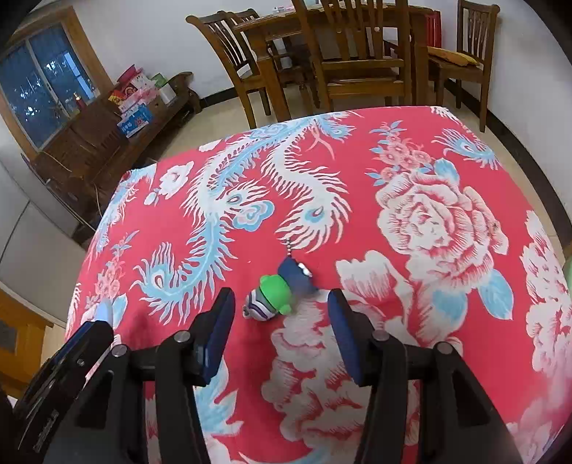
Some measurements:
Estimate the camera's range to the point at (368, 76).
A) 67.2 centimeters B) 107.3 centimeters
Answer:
A
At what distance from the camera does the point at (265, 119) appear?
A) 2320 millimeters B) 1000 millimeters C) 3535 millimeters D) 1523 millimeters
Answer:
D
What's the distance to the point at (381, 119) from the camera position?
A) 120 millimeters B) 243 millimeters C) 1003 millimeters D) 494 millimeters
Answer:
B
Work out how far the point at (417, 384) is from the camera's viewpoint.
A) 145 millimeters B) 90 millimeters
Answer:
B
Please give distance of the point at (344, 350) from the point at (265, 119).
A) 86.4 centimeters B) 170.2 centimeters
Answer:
B
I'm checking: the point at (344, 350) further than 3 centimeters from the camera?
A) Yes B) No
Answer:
A
